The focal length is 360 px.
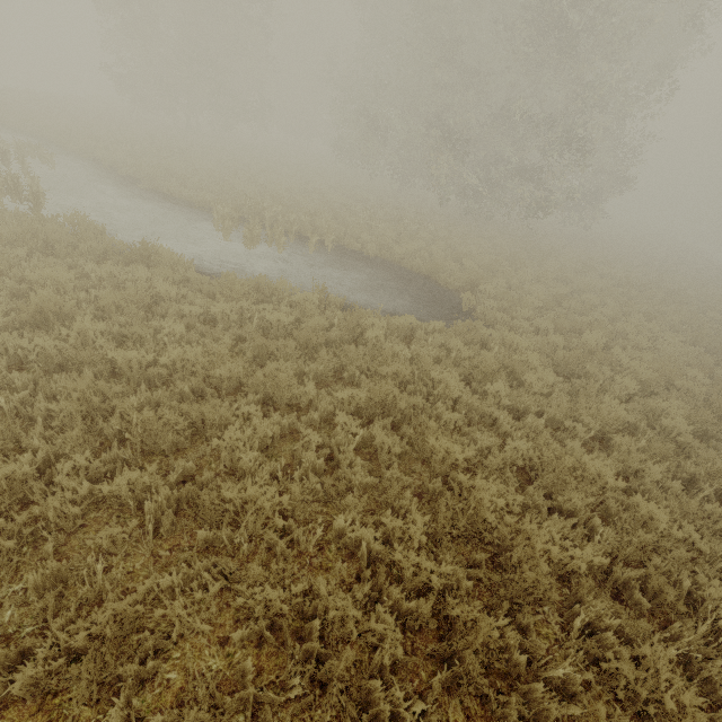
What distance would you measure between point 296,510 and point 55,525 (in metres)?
2.31

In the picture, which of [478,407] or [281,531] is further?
[478,407]

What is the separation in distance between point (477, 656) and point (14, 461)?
4.89m

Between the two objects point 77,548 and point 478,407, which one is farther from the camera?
point 478,407

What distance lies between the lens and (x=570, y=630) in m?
3.76

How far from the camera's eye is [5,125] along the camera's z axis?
19234mm

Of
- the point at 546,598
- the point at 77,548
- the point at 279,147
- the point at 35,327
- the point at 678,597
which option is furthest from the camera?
the point at 279,147

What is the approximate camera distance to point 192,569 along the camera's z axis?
3.52m

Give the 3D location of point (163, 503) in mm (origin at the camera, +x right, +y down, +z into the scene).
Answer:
(-2019, 1455, 3682)

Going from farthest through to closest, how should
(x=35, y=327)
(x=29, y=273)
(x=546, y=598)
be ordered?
(x=29, y=273), (x=35, y=327), (x=546, y=598)

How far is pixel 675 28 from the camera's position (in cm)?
2227

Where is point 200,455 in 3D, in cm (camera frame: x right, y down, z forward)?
(-205, 120, 461)

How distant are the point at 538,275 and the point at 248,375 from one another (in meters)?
13.2

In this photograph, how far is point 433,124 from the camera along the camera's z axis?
65.0 feet

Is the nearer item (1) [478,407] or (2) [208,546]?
(2) [208,546]

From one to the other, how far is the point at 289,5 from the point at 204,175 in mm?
29270

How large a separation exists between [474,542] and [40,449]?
503 cm

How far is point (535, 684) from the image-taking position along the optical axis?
10.0ft

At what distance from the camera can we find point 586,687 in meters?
3.40

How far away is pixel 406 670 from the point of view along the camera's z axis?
126 inches

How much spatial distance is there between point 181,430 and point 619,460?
6.73 m
